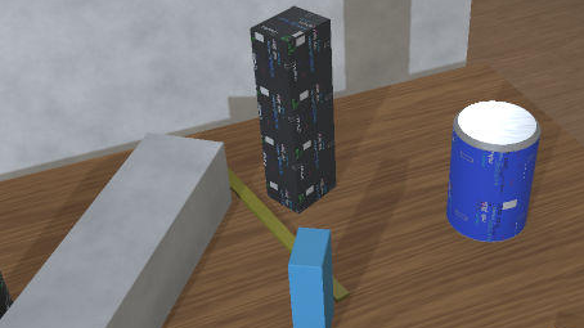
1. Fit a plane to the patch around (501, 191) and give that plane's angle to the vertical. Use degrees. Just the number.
0
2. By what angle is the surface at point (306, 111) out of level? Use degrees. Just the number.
90
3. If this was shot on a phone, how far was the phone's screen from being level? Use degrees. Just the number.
53
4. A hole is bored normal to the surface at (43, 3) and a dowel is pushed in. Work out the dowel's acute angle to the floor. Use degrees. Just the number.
0
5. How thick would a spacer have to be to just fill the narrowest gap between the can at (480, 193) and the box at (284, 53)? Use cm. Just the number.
11
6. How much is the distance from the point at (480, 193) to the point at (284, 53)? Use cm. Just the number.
21
